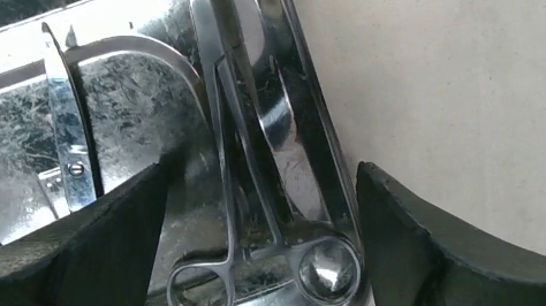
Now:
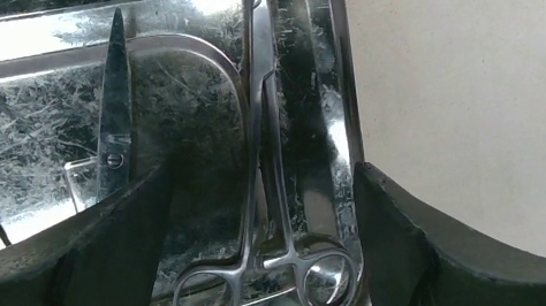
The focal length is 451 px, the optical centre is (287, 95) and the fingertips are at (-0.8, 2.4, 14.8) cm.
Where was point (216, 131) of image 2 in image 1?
[177, 129]
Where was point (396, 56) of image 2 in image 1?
[382, 73]
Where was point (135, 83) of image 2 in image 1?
[86, 91]
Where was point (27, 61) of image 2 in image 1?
out of view
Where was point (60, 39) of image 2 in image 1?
[9, 57]
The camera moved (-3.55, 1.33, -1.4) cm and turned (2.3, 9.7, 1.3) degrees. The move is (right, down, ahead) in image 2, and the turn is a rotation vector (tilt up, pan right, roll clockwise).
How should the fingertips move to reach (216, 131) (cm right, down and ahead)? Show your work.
In image 1: (177, 129)
Lens distortion: small
Corrected for the turn = (177, 129) rotated by (-2.3, -9.7, -1.3) degrees = (92, 153)
Disparity in x = 92 - 216 = -124 px
Pixels from centre = 92 - 287 = -195 px
Depth = (focal length * move right - pixels from centre * move ahead) / disparity = (451 * (-3.55) - (-195) * (-1.4)) / (-124) = (-1601.05 - 273) / (-124) = -1874.05 / (-124) = 15.1 cm
Right of the camera = (x - centre x) * depth / focal length = (216 - 287) * 15.1 / 451 = -2.4 cm
Down from the camera = (y - centre y) * depth / focal length = (131 - 95) * 15.1 / 451 = 1.2 cm
From the fingertips = (right, down, depth) - fingertips = (-2.4, 1.2, 15.1) - (-0.8, 2.4, 14.8) = (-1.6, -1.2, 0.3) cm
Between the fingers? maybe
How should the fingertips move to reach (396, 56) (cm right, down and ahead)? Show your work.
In image 1: (382, 73)
Lens distortion: small
Corrected for the turn = (382, 73) rotated by (-2.3, -9.7, -1.3) degrees = (304, 90)
Disparity in x = 304 - 396 = -92 px
Pixels from centre = 304 - 287 = 17 px
Depth = (focal length * move right - pixels from centre * move ahead) / disparity = (451 * (-3.55) - 17 * (-1.4)) / (-92) = (-1601.05 - (-23.8)) / (-92) = -1577.25 / (-92) = 17.1 cm
Right of the camera = (x - centre x) * depth / focal length = (396 - 287) * 17.1 / 451 = 4.1 cm
Down from the camera = (y - centre y) * depth / focal length = (56 - 95) * 17.1 / 451 = -1.5 cm
From the fingertips = (right, down, depth) - fingertips = (4.1, -1.5, 17.1) - (-0.8, 2.4, 14.8) = (4.9, -3.9, 2.3) cm
Between the fingers? no
